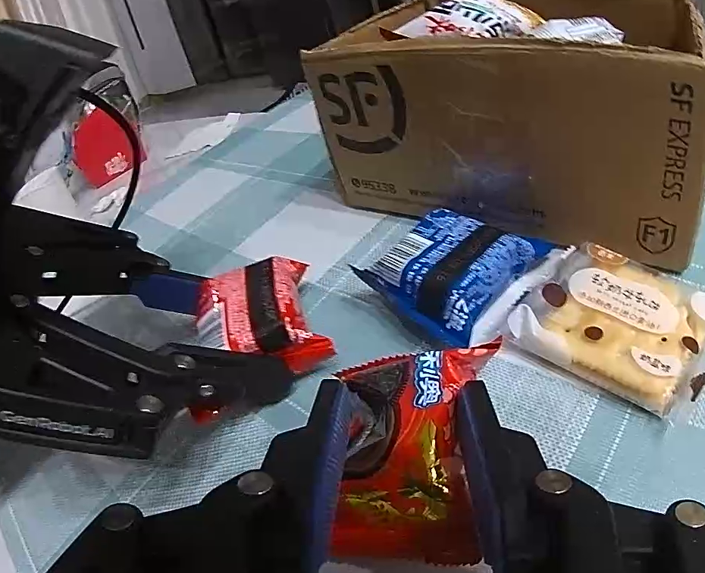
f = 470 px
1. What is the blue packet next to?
The blue packet is next to a clear-wrapped packet of crackers, in front of the cardboard box.
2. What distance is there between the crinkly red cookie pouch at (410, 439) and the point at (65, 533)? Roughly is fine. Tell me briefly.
Straight-line distance, the crinkly red cookie pouch at (410, 439) to the point at (65, 533): 19 cm.
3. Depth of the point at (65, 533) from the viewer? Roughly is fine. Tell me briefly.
The range from the camera to the point at (65, 533) is 17 cm.
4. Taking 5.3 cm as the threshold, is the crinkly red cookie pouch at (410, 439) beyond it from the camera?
yes
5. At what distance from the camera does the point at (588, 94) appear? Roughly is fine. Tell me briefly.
The point at (588, 94) lies at roughly 16 cm from the camera.
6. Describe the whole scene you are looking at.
Several wrapped snacks lie on a table with a green and white checked cloth, with an open SF Express cardboard box holding more packets behind them. A red packet sits between the dark gripper fingers at the bottom, and another dark gripper reaches in from the left around a second red packet. Part of a room is visible in the background.
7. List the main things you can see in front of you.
Cardboard box, snack packets, checked tablecloth, robot grippers
